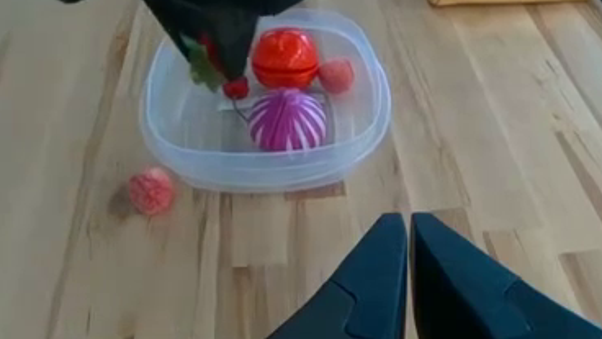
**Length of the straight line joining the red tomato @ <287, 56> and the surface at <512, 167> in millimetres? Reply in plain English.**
The distance separating the red tomato @ <287, 56> and the surface at <512, 167> is roughly 194 millimetres.

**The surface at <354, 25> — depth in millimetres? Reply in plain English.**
The camera is separated from the surface at <354, 25> by 500 millimetres.

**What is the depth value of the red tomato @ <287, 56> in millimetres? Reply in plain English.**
The scene depth at the red tomato @ <287, 56> is 410 millimetres.

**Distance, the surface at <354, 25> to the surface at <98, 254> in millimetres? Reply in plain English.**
A straight line from the surface at <354, 25> to the surface at <98, 254> would be 300 millimetres long.

